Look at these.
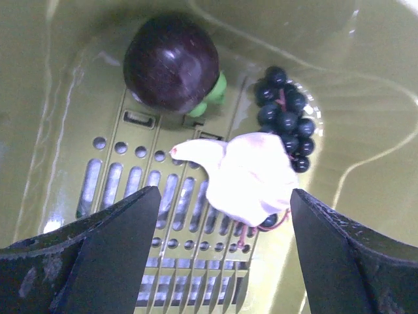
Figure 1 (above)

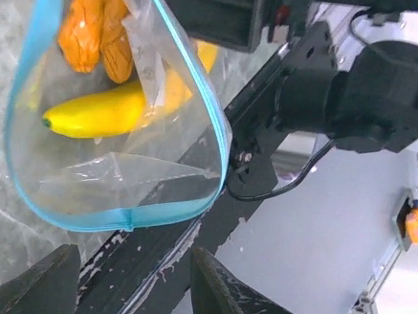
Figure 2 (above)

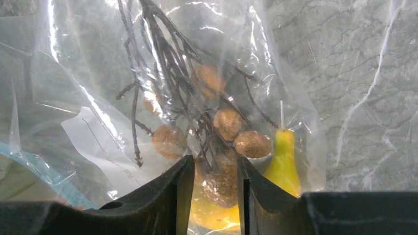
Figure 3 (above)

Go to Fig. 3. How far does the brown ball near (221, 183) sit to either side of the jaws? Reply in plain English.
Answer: Taken left-right from the claw, the brown ball near (221, 183) is located 0.2 inches right.
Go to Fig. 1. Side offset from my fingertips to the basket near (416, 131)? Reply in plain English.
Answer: Lining my fingers up with the basket near (416, 131) takes a sideways move of 6.3 inches right.
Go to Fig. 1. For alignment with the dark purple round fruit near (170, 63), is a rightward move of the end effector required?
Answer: no
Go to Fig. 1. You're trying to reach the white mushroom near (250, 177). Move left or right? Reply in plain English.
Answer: With respect to the fingers, the white mushroom near (250, 177) is located on the right.
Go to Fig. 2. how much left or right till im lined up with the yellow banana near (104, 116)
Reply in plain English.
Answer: Relative to the jaws, the side-to-side position of the yellow banana near (104, 116) is 1.0 inches left.
